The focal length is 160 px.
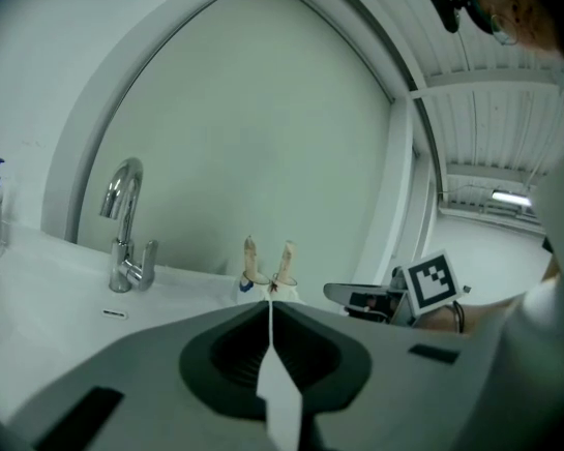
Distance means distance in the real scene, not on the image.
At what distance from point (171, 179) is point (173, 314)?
378 mm

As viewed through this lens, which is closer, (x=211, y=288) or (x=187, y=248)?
(x=211, y=288)

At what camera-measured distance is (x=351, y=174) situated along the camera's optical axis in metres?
0.885

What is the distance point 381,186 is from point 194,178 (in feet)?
4.244

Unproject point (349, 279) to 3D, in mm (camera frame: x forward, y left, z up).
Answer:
(1107, -513, -411)

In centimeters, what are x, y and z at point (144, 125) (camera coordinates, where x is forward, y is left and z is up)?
(32.0, 40.6, 30.2)

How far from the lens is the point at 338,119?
29.76 inches

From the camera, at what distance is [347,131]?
2.657ft

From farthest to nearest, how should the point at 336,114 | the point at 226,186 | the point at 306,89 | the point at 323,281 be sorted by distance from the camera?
the point at 323,281 > the point at 336,114 > the point at 306,89 > the point at 226,186

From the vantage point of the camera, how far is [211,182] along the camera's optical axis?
47.6 centimetres

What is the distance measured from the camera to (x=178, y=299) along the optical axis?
0.293m

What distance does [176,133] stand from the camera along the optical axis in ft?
1.253

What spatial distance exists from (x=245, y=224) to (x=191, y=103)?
1.520ft

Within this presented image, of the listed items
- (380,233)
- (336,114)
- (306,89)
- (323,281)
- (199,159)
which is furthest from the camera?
(380,233)

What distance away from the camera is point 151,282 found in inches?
9.10

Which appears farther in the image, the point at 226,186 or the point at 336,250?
the point at 336,250

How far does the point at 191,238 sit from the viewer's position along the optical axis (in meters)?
0.469

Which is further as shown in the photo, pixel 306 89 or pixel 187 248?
pixel 306 89

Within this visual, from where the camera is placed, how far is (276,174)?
609mm

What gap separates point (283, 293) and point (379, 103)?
1576 millimetres

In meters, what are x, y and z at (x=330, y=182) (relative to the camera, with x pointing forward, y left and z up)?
(0.791, -0.257, 0.226)

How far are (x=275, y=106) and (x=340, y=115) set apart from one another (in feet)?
1.460

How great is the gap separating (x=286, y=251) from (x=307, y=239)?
300mm
